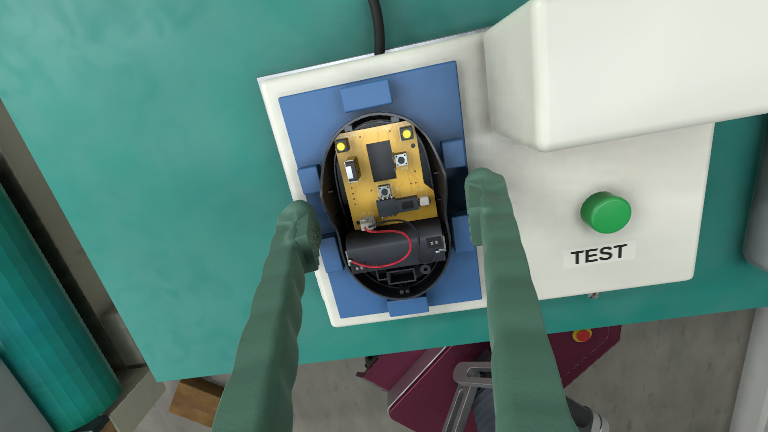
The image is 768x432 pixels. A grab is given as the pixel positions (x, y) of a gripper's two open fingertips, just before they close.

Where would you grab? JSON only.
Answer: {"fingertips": [[576, 241], [629, 175]]}

